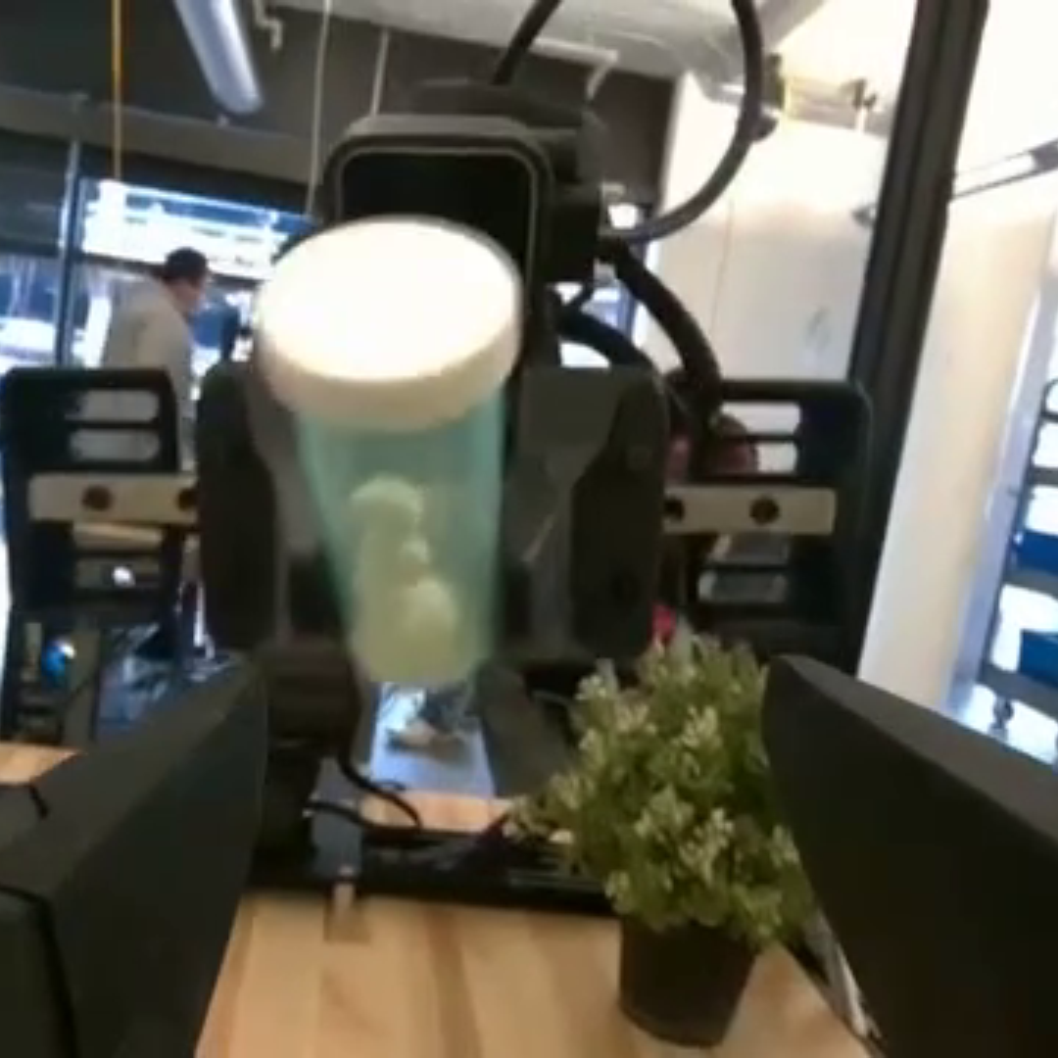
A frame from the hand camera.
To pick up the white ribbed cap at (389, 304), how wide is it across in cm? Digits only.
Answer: 2.7
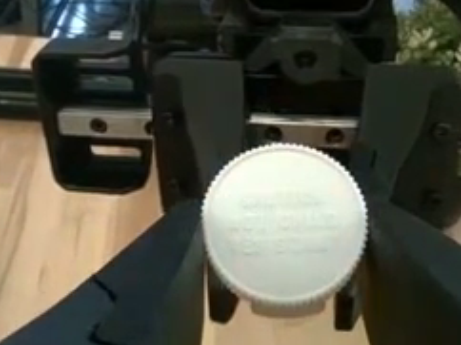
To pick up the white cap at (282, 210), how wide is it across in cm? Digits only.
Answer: 2.6
